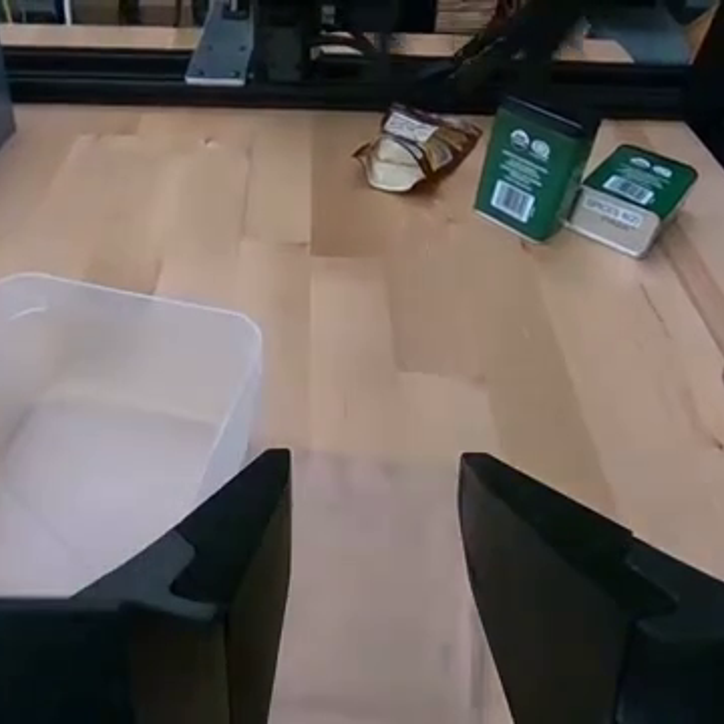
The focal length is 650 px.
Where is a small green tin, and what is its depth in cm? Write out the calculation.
Pixel: (541, 139)
Edge pixels: (516, 232), (549, 110)
Size in pixels = √((549 - 516)² + (232 - 110)²) = 126 px
Actual size ≈ 7.9 cm
Depth = focal length · actual size / size in pixels = 650 · 7.9 / 126 = 40.8 cm
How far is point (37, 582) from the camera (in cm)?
26.8
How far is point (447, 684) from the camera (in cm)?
24.4
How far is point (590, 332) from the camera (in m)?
0.380
